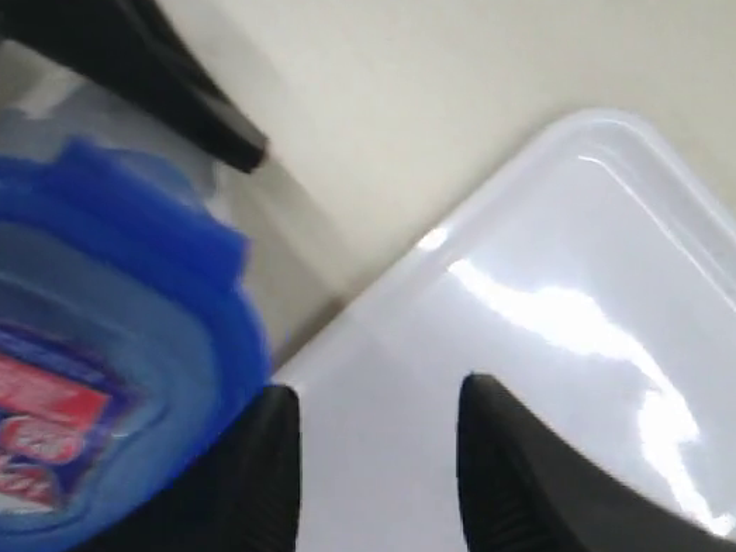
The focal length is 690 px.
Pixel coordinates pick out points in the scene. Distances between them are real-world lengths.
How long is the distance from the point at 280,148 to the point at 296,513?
195mm

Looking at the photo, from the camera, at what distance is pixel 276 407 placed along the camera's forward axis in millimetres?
102

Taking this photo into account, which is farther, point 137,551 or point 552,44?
point 552,44

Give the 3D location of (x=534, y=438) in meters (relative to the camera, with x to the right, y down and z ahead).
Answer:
(0.022, 0.021, 0.093)

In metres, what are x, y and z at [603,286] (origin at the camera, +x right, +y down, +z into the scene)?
(0.098, 0.004, 0.295)

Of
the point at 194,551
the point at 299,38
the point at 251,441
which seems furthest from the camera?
the point at 299,38

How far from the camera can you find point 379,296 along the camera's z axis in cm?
28.8

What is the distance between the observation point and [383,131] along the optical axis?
286 mm

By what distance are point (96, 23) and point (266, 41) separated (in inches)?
4.37

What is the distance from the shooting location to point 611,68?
0.288m

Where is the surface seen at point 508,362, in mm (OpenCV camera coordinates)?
(60, 37, 296)

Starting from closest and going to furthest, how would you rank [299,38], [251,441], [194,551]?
[194,551] → [251,441] → [299,38]

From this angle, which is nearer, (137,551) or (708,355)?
(137,551)

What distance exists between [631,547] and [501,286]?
0.230 m

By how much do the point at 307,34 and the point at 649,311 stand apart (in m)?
0.183

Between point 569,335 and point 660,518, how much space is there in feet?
0.752

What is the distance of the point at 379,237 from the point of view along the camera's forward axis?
290 mm

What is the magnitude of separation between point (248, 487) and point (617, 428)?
0.255 meters

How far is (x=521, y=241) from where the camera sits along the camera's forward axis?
11.48 inches

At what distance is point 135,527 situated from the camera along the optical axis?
0.071 metres

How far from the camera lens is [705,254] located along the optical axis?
0.968 feet

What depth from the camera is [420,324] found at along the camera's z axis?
293mm

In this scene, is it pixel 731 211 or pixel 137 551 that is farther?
pixel 731 211
